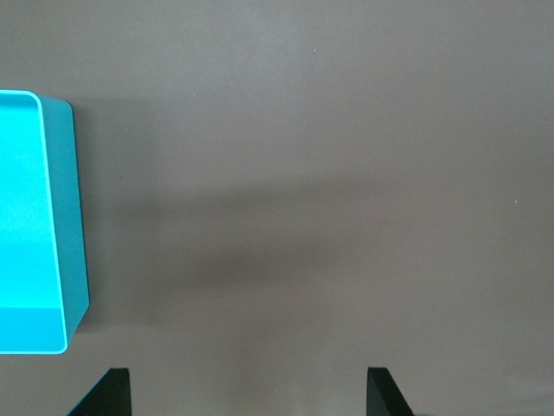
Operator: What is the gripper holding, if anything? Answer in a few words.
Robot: nothing
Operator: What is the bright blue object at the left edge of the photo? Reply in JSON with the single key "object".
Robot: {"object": "plastic bin"}
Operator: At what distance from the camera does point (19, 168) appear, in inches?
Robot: Its depth is about 19.0 in.
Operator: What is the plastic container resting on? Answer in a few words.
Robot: a plain grey surface
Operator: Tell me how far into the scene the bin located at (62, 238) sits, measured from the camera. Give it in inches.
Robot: The depth is 17.3 in.
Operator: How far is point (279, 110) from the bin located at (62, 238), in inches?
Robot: Estimated: 11.3 in.
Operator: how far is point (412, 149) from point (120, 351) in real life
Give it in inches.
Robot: It comes to 19.2 in.
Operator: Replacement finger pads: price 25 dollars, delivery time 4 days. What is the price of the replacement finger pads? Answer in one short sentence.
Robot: The replacement finger pads cost 25 dollars.
